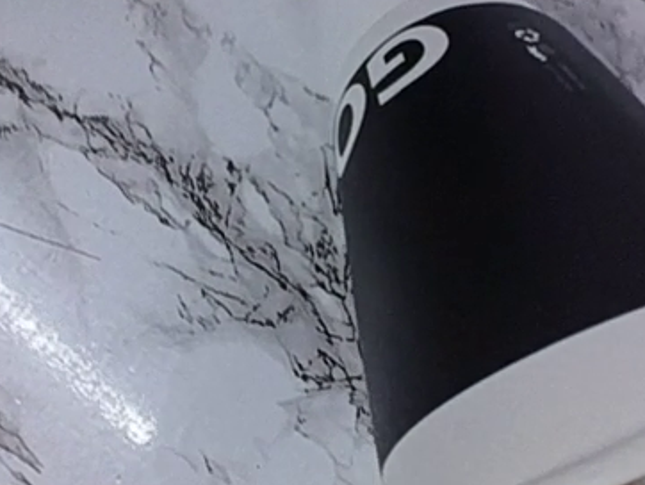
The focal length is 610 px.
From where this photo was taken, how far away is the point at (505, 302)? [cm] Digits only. 7.4
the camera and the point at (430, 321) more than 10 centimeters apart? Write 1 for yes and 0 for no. 0
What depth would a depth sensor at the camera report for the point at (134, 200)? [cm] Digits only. 18.3
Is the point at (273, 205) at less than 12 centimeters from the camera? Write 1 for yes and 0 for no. 0
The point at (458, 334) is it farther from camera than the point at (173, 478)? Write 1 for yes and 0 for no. 0
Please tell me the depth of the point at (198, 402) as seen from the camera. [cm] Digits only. 19.7
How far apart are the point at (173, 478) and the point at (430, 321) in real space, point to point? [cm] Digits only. 15.7
